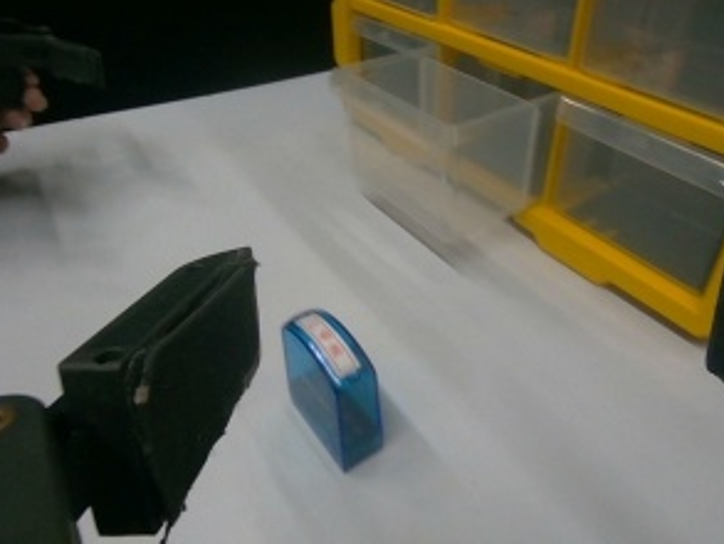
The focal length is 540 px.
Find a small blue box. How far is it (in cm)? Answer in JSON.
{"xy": [332, 384], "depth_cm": 20.8}
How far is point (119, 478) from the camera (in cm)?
7.1
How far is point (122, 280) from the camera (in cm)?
33.2
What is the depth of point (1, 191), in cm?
40.9
